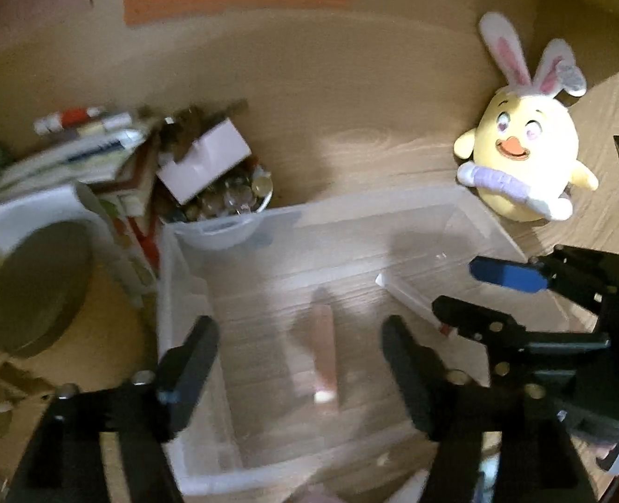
Prompt: Which is farther away in this picture, the spot at pixel x=188, y=190 or the spot at pixel x=334, y=183?
Response: The spot at pixel x=334, y=183.

Prompt: 7 inches: is the spot at pixel x=499, y=106 farther than that from the camera? Write 1 for yes and 0 for no.
Response: 1

Prompt: Can you tell how far the spot at pixel x=289, y=358 is from the camera? Roughly is fine.
Response: 8 inches.

